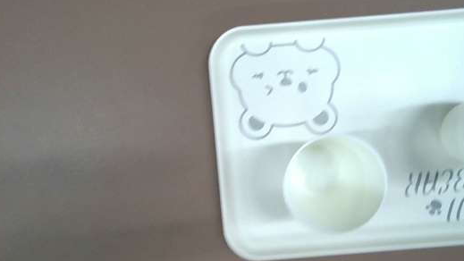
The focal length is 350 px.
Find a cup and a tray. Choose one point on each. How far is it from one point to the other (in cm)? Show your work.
Cup: at (334, 183), depth ≈ 33.9 cm
Tray: at (380, 79), depth ≈ 32.8 cm
Difference across the image ≈ 10.8 cm
Depth difference = 33.9 - 32.8 = 1.1 cm
Distance = sqrt(difference across the image^2 + depth difference^2) = sqrt(10.8^2 + 1.1^2) = 10.9 cm
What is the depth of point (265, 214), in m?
0.342
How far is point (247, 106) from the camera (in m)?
0.332
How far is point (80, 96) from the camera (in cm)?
33.6
